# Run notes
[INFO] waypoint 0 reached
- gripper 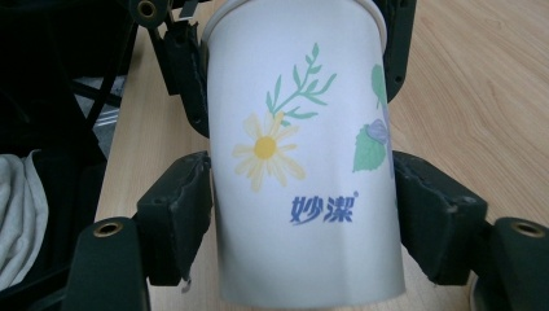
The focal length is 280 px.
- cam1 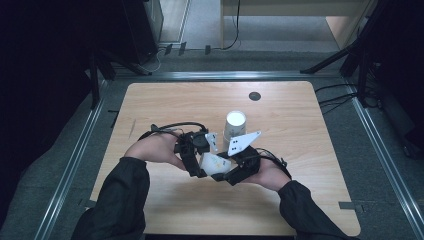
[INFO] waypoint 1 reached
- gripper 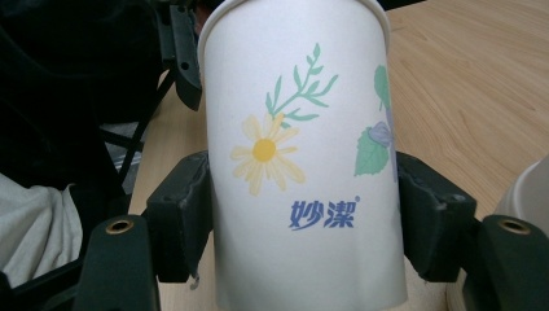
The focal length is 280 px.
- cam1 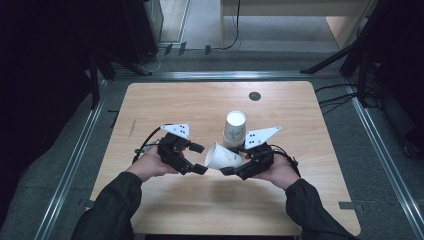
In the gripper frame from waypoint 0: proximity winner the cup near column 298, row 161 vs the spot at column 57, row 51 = the cup near column 298, row 161
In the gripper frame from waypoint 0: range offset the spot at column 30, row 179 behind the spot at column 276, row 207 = 19 centimetres
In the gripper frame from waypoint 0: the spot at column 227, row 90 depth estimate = 8 centimetres
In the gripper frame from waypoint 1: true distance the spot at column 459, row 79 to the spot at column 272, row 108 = 34 centimetres
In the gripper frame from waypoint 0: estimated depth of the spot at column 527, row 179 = 19 centimetres
